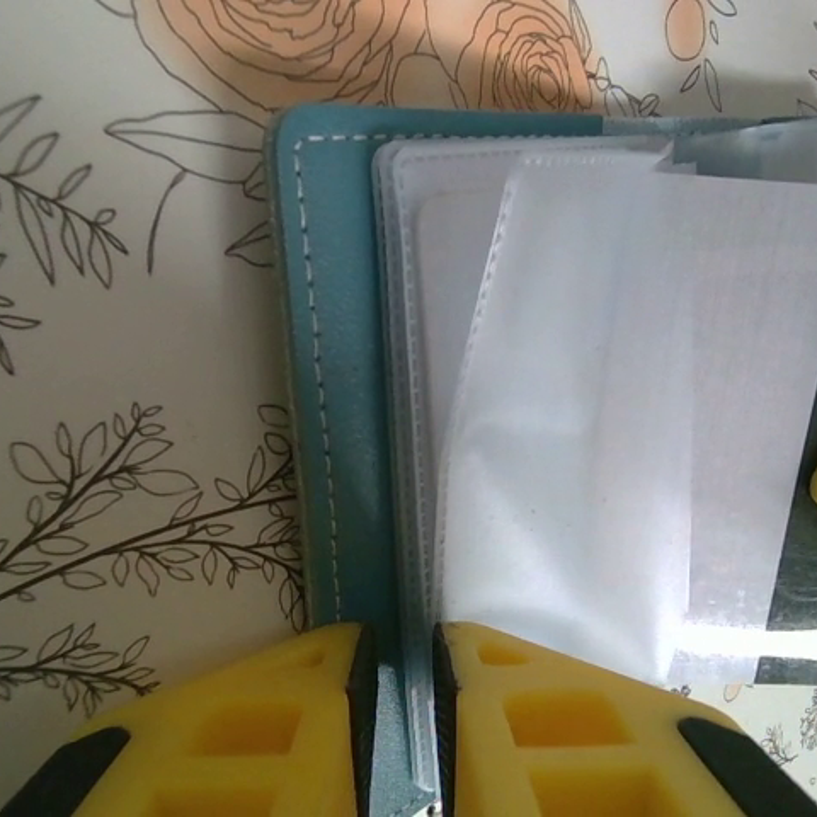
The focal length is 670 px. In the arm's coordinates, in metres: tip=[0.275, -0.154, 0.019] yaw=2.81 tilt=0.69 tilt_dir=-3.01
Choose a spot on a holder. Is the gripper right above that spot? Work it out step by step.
Holder: pixel (324, 341)
Spot straight below the gripper: (401, 652)
Error right in the picture ≈ -0.011 m
Error up in the picture ≈ 0.044 m
Picture right, in the arm's axes = (cos(yaw), sin(yaw)) = (cos(2.81), sin(2.81)) = (-0.946, 0.326)
Picture up, in the arm's axes = (-sin(yaw), cos(yaw)) = (-0.326, -0.946)
Move = error right × picture right + error up × picture up = -0.011 × (-0.946, 0.326) + 0.044 × (-0.326, -0.946) = (-0.004, -0.045) m
New position = tip + move = (0.275, -0.154) + (-0.004, -0.045) = (0.271, -0.199) m
Distance to move = √((-0.004)² + (-0.045)²) = 0.045 m
Lined up (within 0.02 m)? 0.045 ≥ 0.02, so no
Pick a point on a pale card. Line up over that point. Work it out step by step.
Pale card: pixel (766, 375)
Spot straight below the gripper: (401, 652)
Error right in the picture ≈ 0.058 m
Error up in the picture ≈ 0.036 m
Picture right, in the arm's axes = (cos(yaw), sin(yaw)) = (cos(2.81), sin(2.81)) = (-0.946, 0.326)
Picture up, in the arm's axes = (-sin(yaw), cos(yaw)) = (-0.326, -0.946)
Move = error right × picture right + error up × picture up = 0.058 × (-0.946, 0.326) + 0.036 × (-0.326, -0.946) = (-0.067, -0.015) m
New position = tip + move = (0.275, -0.154) + (-0.067, -0.015) = (0.208, -0.169) m
Distance to move = √((-0.067)² + (-0.015)²) = 0.069 m
Lined up before the move (within 0.02 m)? 0.069 ≥ 0.02, so no
